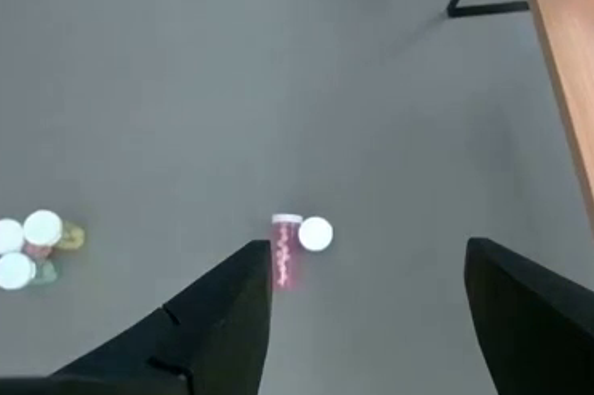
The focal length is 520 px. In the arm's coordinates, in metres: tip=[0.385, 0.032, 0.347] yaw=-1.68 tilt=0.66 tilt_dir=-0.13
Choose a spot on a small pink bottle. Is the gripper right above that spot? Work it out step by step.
Small pink bottle: at (287, 223)
Going straight down, the gripper lands at: (333, 323)
Gap right in the image ≈ -0.041 m
Gap up in the image ≈ 0.084 m
Image right, in the arm's axes = (cos(yaw), sin(yaw)) = (cos(-1.68), sin(-1.68)) = (-0.109, -0.994)
Image up, in the arm's axes = (-sin(yaw), cos(yaw)) = (0.994, -0.109)
Move = gap right × image right + gap up × image up = -0.041 × (-0.109, -0.994) + 0.084 × (0.994, -0.109) = (0.088, 0.032) m
Target = tip + move = (0.385, 0.032) + (0.088, 0.032) = (0.473, 0.064) m
Length of the move = √(0.088² + 0.032²) = 0.094 m
Lined up (within 0.02 m)? 0.094 ≥ 0.02, so no
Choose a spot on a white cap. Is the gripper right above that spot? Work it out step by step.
White cap: at (16, 269)
Going straight down, the gripper lands at: (333, 323)
Gap right in the image ≈ -0.236 m
Gap up in the image ≈ 0.033 m
Image right, in the arm's axes = (cos(yaw), sin(yaw)) = (cos(-1.68), sin(-1.68)) = (-0.109, -0.994)
Image up, in the arm's axes = (-sin(yaw), cos(yaw)) = (0.994, -0.109)
Move = gap right × image right + gap up × image up = -0.236 × (-0.109, -0.994) + 0.033 × (0.994, -0.109) = (0.059, 0.231) m
Target = tip + move = (0.385, 0.032) + (0.059, 0.231) = (0.444, 0.263) m
Length of the move = √(0.059² + 0.231²) = 0.238 m
Lined up (within 0.02 m)? 0.238 ≥ 0.02, so no
